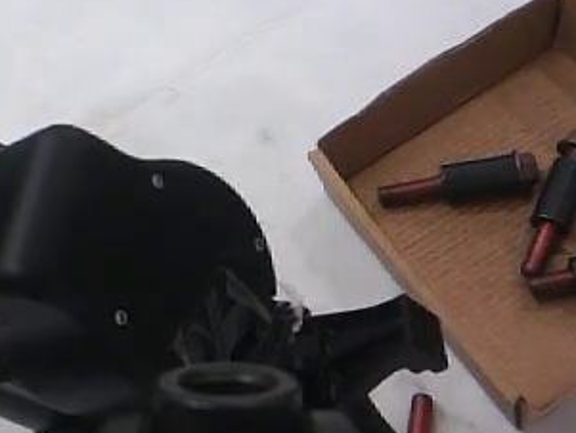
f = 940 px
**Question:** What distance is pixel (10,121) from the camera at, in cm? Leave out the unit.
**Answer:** 53.8

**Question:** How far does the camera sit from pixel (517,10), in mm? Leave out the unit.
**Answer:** 465

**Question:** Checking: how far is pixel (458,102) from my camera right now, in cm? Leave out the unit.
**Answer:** 48.4

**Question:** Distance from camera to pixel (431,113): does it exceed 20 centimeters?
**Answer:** Yes

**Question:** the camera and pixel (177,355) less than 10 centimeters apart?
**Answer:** No

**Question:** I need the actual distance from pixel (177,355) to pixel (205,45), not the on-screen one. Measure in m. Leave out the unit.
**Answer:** 0.325

